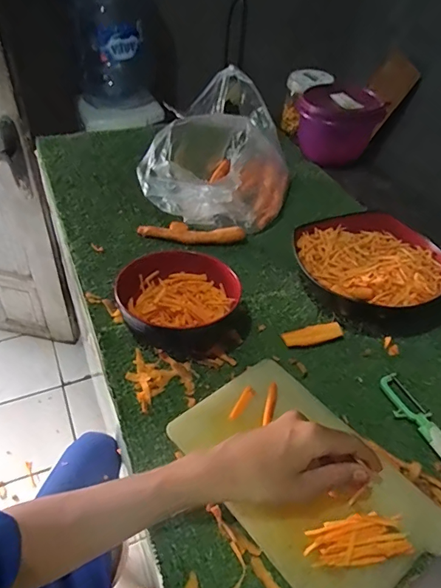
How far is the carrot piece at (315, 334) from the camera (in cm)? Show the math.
Edges: (284, 342), (341, 328)
True size ≈ 7.2 cm
Apparent size = √((341 − 284)² + (342 − 328)²) = 59 px
Focal length ≈ 450 px
Depth = focal length × true size / apparent size = 450 × 7.2 / 59 = 54.9 cm
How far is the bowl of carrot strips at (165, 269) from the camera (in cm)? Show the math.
Edges: (114, 297), (240, 281)
True size ≈ 15.7 cm
Apparent size = √((240 − 114)² + (297 − 281)²) = 127 px
Depth = focal length × true size / apparent size = 450 × 15.7 / 127 = 55.6 cm
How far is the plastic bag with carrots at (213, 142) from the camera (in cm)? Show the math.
Edges: (146, 198), (257, 88)
True size ≈ 25.3 cm
Apparent size = √((257 − 146)² + (198 − 88)²) = 156 px
Depth = focal length × true size / apparent size = 450 × 25.3 / 156 = 73.0 cm
